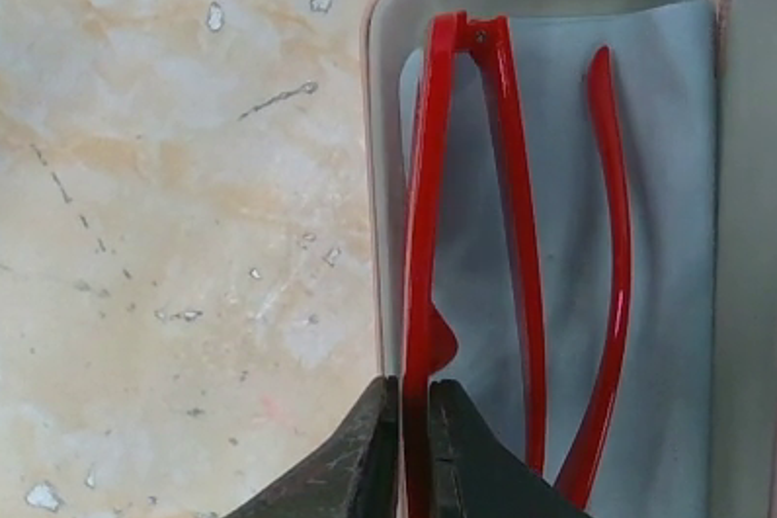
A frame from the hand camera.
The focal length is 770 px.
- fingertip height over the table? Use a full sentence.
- The tool tip's height over the table is 3.3 centimeters.
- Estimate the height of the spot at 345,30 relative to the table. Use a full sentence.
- Relative to the table, the height of the spot at 345,30 is 0.0 centimeters.
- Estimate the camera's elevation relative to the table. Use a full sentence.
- The lens's height over the table is 17.2 centimeters.
